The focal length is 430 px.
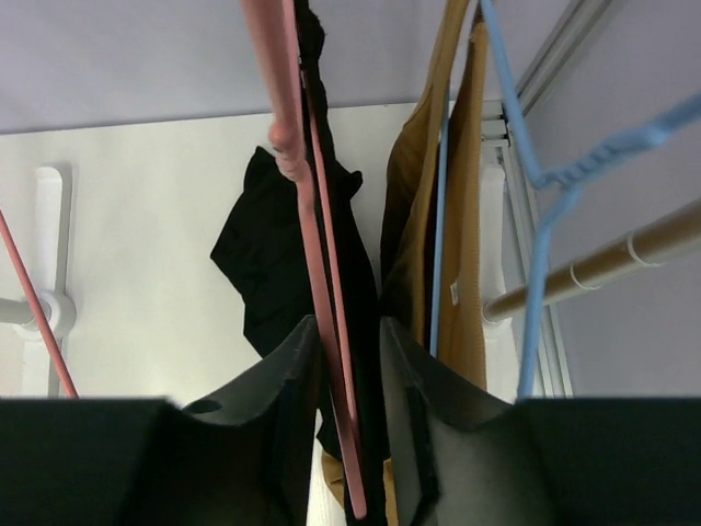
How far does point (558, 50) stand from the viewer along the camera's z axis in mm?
474

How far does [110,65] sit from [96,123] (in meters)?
0.128

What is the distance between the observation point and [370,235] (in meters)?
0.538

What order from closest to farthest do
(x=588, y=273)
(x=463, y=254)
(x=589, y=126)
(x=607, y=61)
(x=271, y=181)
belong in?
(x=463, y=254) → (x=588, y=273) → (x=607, y=61) → (x=589, y=126) → (x=271, y=181)

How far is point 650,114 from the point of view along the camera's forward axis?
37.0cm

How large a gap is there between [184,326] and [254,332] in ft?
0.279

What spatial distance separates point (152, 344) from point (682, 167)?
0.557 metres

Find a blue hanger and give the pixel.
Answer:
(526, 143)

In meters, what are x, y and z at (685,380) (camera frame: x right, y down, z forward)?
(0.286, 0.098, 0.367)

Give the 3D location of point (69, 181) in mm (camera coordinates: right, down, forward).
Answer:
(-360, -109, 535)

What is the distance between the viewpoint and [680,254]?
0.192 meters

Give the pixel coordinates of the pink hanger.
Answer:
(318,274)

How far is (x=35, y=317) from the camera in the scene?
0.467m

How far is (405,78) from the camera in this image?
0.533m

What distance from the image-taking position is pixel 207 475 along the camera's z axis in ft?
0.143

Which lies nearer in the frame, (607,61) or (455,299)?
(455,299)

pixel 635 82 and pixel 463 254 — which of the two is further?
pixel 635 82

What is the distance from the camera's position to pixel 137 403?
34mm

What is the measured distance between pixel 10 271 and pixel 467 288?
0.566m
